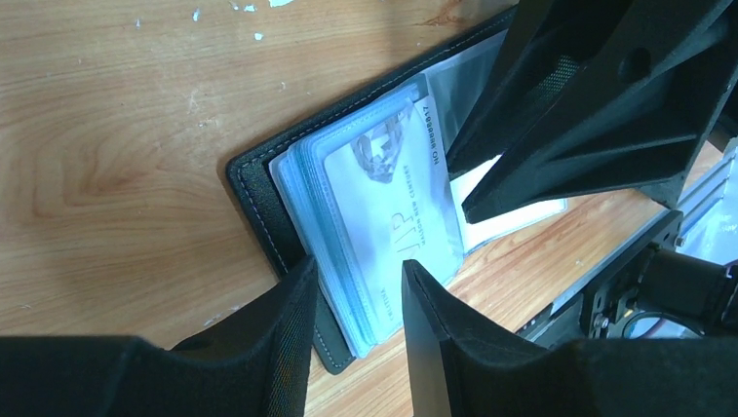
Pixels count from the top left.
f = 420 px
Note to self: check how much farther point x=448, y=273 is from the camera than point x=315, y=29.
6 cm
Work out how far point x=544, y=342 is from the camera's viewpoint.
33 cm
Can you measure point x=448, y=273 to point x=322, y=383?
7 cm
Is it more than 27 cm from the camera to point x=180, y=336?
no
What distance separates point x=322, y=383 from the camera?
18 cm
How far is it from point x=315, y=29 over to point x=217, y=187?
6 cm
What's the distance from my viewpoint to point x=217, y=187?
13 cm
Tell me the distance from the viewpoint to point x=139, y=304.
12 cm
